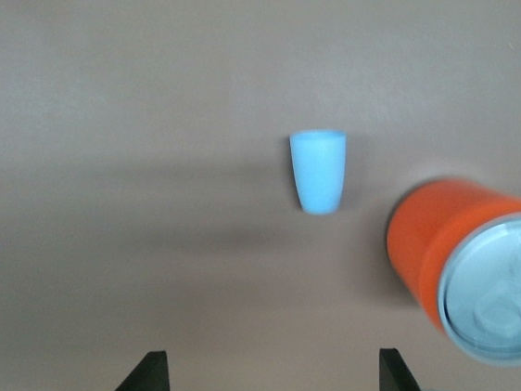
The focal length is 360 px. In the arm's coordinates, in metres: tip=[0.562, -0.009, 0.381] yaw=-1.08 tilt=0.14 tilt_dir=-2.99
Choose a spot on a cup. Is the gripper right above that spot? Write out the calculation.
Cup: at (317, 149)
Spot straight below the gripper: (299, 200)
Error right in the image ≈ 0.024 m
Error up in the image ≈ 0.079 m
Image right, in the arm's axes = (cos(yaw), sin(yaw)) = (cos(-1.08), sin(-1.08)) = (0.471, -0.882)
Image up, in the arm's axes = (-sin(yaw), cos(yaw)) = (0.882, 0.471)
Move = error right · image right + error up · image up = 0.024 · (0.471, -0.882) + 0.079 · (0.882, 0.471) = (0.081, 0.016) m
Target = tip + move = (0.562, -0.009) + (0.081, 0.016) = (0.643, 0.007) m
Distance to move = √(0.081² + 0.016²) = 0.083 m
Lined up (within 0.02 m)? 0.083 ≥ 0.02, so no
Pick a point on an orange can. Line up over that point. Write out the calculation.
Orange can: at (496, 268)
Spot straight below the gripper: (299, 200)
Error right in the image ≈ 0.204 m
Error up in the image ≈ -0.035 m
Image right, in the arm's axes = (cos(yaw), sin(yaw)) = (cos(-1.08), sin(-1.08)) = (0.471, -0.882)
Image up, in the arm's axes = (-sin(yaw), cos(yaw)) = (0.882, 0.471)
Move = error right · image right + error up · image up = 0.204 · (0.471, -0.882) + (-0.035) · (0.882, 0.471) = (0.065, -0.196) m
Target = tip + move = (0.562, -0.009) + (0.065, -0.196) = (0.627, -0.205) m
Distance to move = √(0.065² + (-0.196)²) = 0.206 m
Lined up to begin with (within 0.02 m)? 0.206 ≥ 0.02, so no
